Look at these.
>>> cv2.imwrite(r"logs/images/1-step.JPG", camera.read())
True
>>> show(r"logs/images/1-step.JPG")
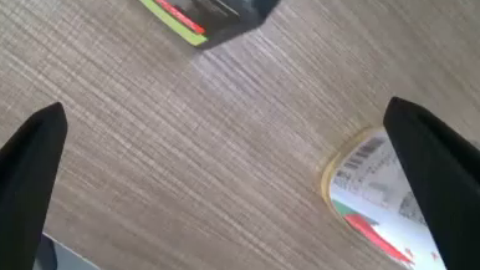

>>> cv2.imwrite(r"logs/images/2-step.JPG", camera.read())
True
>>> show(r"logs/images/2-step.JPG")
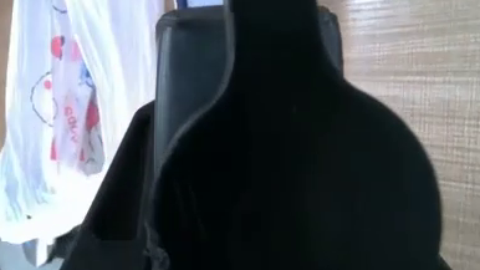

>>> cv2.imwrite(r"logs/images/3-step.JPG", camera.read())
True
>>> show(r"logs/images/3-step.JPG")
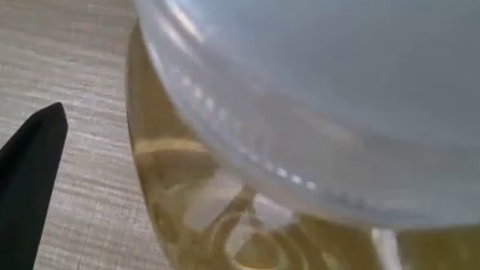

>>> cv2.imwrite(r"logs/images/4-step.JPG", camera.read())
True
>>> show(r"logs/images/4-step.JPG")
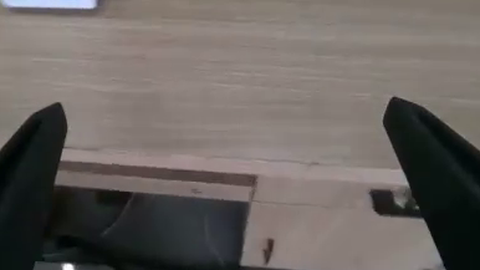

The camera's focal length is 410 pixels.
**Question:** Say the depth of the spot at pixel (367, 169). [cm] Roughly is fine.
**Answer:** 33cm

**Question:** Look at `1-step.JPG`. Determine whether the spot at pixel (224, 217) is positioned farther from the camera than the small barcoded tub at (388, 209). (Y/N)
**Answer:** Y

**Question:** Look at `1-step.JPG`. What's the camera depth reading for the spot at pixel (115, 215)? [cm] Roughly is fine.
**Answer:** 21cm

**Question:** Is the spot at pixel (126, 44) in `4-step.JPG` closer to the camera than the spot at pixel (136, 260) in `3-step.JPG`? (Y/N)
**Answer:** N

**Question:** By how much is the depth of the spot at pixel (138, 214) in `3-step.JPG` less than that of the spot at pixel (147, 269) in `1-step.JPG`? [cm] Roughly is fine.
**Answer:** 4cm

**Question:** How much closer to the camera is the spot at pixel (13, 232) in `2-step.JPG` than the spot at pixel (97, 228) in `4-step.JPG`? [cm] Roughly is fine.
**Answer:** 44cm

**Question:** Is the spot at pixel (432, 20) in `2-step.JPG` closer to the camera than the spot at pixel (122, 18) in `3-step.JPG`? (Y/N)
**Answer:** N

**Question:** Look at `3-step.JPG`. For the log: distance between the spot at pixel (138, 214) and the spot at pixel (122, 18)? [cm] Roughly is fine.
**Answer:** 11cm

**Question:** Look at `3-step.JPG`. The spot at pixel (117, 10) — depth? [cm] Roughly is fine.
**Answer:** 22cm

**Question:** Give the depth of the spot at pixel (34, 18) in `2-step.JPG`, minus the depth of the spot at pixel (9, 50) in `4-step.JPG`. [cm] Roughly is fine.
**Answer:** 13cm

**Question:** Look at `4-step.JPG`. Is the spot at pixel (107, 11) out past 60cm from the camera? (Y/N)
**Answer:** N

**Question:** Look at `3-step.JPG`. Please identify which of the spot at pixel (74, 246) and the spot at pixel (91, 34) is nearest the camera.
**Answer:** the spot at pixel (74, 246)

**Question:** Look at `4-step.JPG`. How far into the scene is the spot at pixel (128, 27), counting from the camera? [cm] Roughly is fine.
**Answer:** 35cm

